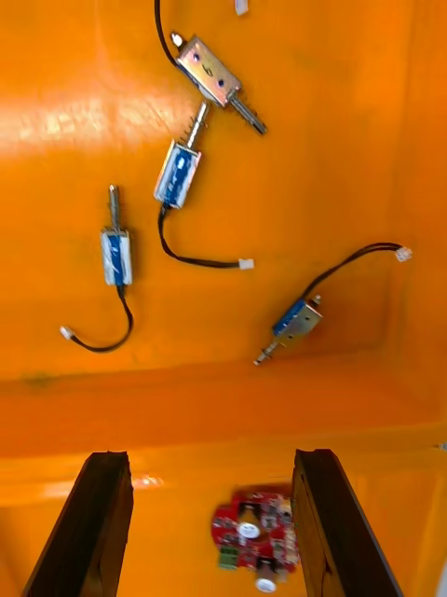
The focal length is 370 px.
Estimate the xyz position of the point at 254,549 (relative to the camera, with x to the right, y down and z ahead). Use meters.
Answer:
(0.033, 0.213, 0.296)

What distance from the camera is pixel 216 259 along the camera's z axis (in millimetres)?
215

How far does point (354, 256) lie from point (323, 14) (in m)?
0.119

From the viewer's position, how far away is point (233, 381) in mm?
226

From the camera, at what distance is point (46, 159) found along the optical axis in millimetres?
191

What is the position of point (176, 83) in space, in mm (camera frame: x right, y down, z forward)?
(-19, -102, 181)

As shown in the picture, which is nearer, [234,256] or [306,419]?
[306,419]

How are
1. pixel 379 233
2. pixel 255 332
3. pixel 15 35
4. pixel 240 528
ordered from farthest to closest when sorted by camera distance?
pixel 240 528
pixel 255 332
pixel 379 233
pixel 15 35

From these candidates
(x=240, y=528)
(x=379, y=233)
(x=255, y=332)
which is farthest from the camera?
(x=240, y=528)

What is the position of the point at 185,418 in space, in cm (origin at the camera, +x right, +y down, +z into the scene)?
(-1.6, 7.0, 19.9)

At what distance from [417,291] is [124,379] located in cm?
18.2

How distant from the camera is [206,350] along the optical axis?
0.236 m

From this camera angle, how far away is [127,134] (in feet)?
0.618

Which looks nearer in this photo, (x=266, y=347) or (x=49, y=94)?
(x=49, y=94)

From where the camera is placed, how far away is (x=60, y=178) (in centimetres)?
19.5

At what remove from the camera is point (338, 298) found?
0.226 metres

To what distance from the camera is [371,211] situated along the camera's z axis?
8.15 inches

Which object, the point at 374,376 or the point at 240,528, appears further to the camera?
the point at 240,528

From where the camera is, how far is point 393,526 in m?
0.251

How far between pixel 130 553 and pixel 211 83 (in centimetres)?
35.4

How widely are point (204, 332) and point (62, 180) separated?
0.391 ft

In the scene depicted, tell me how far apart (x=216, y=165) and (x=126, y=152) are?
0.048 metres

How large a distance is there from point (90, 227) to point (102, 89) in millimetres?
70
